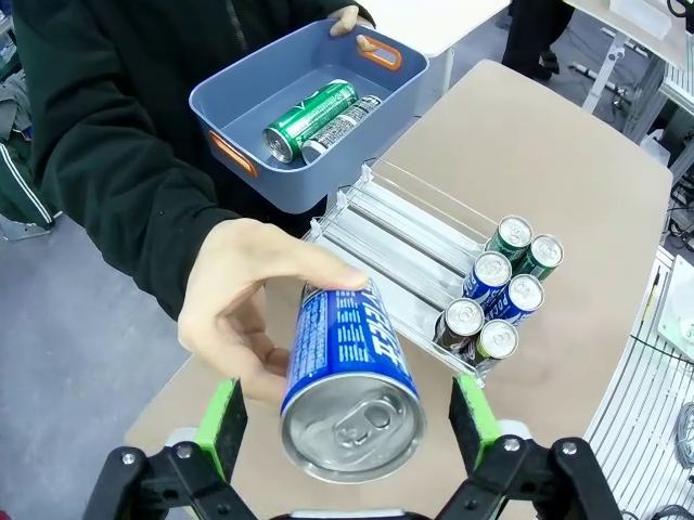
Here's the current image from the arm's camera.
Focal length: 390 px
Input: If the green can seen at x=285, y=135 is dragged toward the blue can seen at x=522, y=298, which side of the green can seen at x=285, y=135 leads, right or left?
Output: right
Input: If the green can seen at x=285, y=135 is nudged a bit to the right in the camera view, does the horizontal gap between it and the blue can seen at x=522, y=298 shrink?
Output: yes
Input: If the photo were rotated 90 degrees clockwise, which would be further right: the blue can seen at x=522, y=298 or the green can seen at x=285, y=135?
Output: the green can
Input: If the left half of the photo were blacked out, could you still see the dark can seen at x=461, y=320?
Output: yes
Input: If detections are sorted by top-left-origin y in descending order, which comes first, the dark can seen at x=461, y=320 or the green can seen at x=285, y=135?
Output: the dark can
